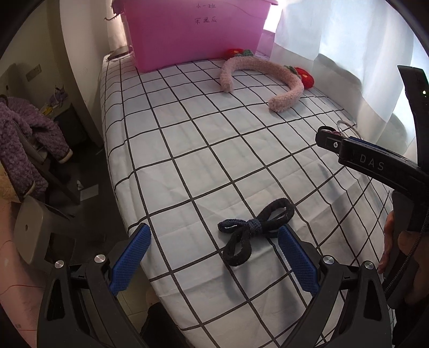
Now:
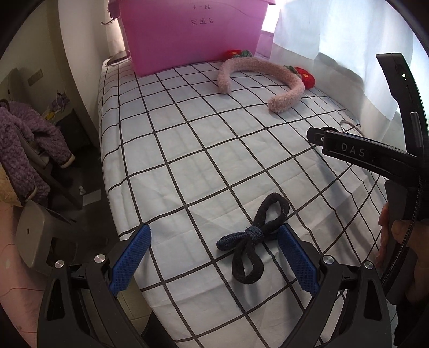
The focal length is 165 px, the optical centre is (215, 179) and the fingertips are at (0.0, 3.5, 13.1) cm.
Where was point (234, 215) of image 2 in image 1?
[238, 208]
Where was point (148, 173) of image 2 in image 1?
[155, 167]
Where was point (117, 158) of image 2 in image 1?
[123, 152]
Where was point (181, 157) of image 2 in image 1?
[186, 153]
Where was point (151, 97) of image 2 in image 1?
[155, 93]
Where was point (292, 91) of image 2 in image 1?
[292, 91]
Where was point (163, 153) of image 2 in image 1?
[169, 149]
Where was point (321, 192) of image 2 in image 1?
[317, 188]
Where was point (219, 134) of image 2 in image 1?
[223, 132]
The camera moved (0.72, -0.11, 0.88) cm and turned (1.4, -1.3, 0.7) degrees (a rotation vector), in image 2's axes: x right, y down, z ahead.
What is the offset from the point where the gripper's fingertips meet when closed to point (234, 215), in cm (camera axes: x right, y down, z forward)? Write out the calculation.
In image 1: (238, 208)
Lens distortion: small
Without the rotation = (238, 208) rotated by (-1.4, 1.3, -0.7) degrees = (242, 212)
Disparity in x = 242 - 234 = 8 px, too small to triangulate
Estimated depth ~ 12.4 cm
Right of the camera = (x - centre x) * depth / focal length = (234 - 215) * 12.4 / 165 = 1.4 cm
Down from the camera = (y - centre y) * depth / focal length = (215 - 179) * 12.4 / 165 = 2.7 cm
From the fingertips = (right, down, depth) - fingertips = (1.4, 2.7, 12.4) - (0.0, 3.5, 13.1) = (1.4, -0.8, -0.7) cm
Between the fingers? yes
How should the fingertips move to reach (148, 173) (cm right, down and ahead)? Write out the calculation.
In image 1: (155, 167)
Lens distortion: too large to triangulate
Estimated depth ~ 14.0 cm
Right of the camera ~ -6.0 cm
Down from the camera ~ -0.5 cm
From the fingertips = (right, down, depth) - fingertips = (-6.0, -0.5, 14.0) - (0.0, 3.5, 13.1) = (-6.0, -4.0, 0.9) cm
Between the fingers? no
